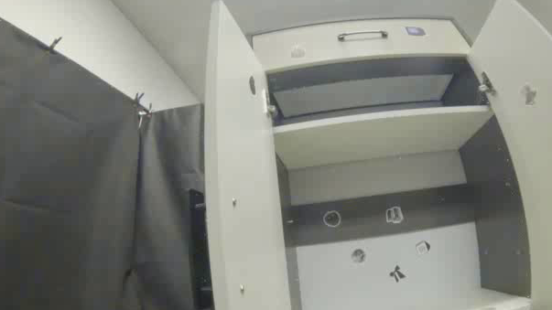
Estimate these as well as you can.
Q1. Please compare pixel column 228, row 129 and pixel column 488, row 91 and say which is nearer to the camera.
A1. Pixel column 228, row 129

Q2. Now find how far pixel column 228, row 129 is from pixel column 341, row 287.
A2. 551 millimeters

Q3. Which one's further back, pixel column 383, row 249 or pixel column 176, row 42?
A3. Pixel column 176, row 42

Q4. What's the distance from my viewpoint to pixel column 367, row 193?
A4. 724 millimeters

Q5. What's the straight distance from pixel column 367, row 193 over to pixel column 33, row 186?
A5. 1031 millimeters

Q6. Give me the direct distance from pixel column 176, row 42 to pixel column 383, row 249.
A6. 2627 millimeters

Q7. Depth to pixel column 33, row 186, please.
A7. 717 millimeters

